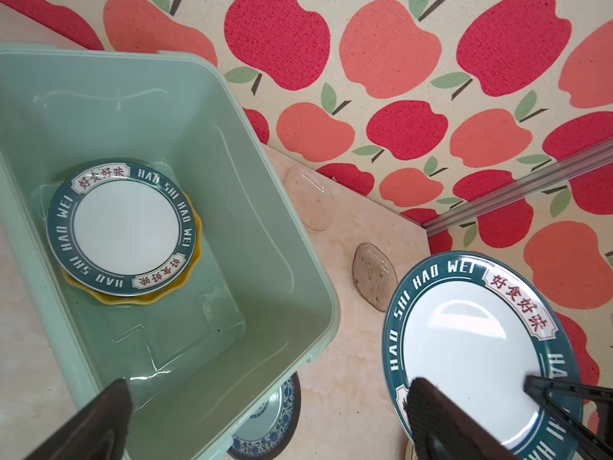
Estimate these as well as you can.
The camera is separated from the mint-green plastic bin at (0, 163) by 180 millimetres.
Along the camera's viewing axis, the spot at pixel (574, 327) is 685 millimetres out.
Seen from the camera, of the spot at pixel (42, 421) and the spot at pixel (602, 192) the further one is the spot at pixel (602, 192).
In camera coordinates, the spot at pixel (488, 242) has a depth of 862 millimetres.
